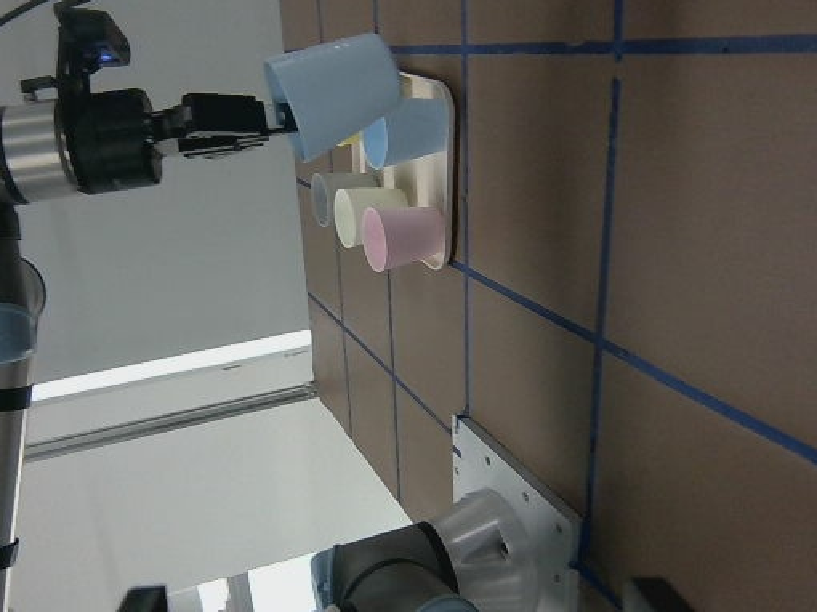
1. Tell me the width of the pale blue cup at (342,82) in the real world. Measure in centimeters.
8.4 cm
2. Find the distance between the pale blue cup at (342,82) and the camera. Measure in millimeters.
530 mm
